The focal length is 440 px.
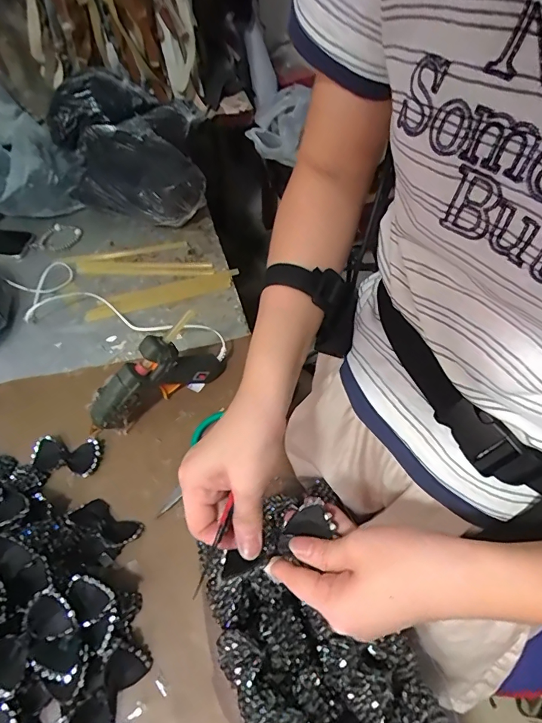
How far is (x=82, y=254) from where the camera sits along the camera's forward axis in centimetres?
88.8

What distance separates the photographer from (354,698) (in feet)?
1.389

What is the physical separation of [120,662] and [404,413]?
421 millimetres

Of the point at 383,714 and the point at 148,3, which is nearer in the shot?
the point at 383,714

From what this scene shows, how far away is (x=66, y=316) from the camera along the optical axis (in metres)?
0.814

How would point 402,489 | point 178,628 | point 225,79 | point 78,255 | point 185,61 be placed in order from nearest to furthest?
1. point 402,489
2. point 178,628
3. point 78,255
4. point 185,61
5. point 225,79

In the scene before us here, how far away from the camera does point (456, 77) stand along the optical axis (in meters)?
0.209

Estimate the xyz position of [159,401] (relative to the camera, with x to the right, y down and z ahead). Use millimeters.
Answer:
(-178, 63, 696)

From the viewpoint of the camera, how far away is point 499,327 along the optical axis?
28.1 cm

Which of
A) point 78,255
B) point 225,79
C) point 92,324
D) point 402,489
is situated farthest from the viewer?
point 225,79

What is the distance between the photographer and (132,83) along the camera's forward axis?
3.211 feet

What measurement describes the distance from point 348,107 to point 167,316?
0.541 metres

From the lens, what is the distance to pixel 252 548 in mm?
323

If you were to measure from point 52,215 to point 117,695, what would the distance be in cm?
85.7

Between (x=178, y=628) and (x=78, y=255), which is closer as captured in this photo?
(x=178, y=628)

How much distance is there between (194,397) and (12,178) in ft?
1.915

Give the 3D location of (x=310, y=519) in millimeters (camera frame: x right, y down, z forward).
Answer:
(29, 117, 323)

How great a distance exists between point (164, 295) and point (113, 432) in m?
0.291

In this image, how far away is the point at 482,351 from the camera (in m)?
0.290

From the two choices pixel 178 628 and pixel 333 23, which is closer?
pixel 333 23

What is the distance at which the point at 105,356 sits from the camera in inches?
29.54

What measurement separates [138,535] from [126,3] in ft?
3.450

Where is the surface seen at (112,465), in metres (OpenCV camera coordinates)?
(-0.227, 0.149, 0.627)
